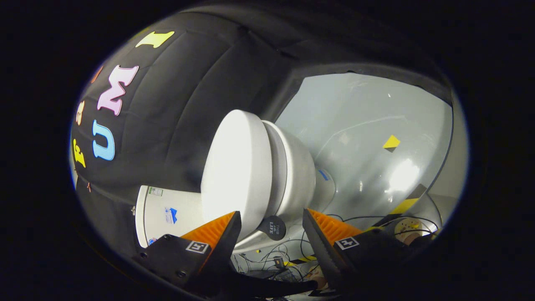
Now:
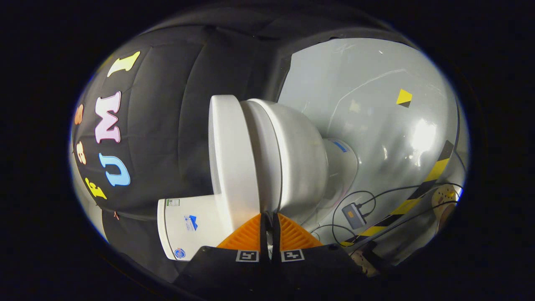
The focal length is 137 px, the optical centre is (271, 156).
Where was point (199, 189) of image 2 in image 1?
[181, 184]
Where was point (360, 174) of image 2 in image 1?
[335, 200]
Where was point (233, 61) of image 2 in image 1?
[250, 71]
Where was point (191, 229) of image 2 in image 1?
[169, 222]
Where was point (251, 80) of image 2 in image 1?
[259, 94]
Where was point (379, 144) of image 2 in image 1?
[357, 178]
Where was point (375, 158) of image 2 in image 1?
[351, 190]
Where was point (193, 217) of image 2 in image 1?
[173, 210]
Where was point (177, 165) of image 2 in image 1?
[165, 156]
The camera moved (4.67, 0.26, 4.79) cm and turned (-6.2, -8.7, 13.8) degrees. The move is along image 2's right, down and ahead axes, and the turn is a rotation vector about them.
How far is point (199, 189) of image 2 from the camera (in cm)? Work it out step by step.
Same point in image 1: (181, 184)
Lens distortion: too large to triangulate
Depth by eye ~ 93.8 cm
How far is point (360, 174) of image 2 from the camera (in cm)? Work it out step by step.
Same point in image 1: (335, 200)
Lens distortion: too large to triangulate
Depth by eye ~ 37.7 cm
